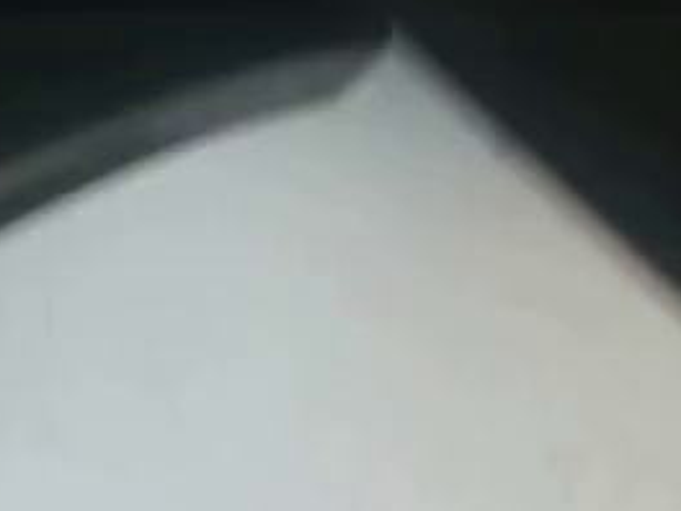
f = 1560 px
Quick one: depth of the spot at [96, 225] in m? A rough figure will do. Format: JSON
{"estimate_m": 0.23}
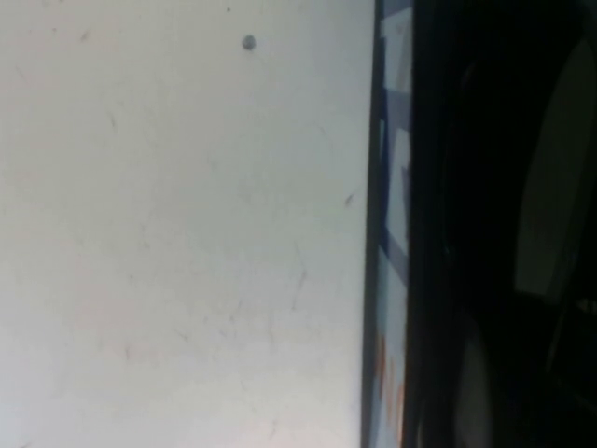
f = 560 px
Quick one: depth of the spot at [425, 399] in m? A rough figure will do. Format: JSON
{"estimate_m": 0.13}
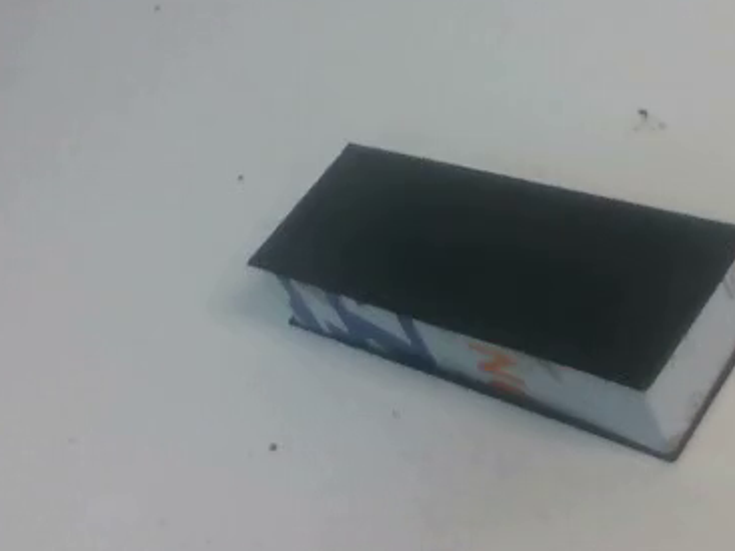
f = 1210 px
Quick one: depth of the spot at [421, 481] in m? A rough figure will do. Format: JSON
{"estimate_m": 0.39}
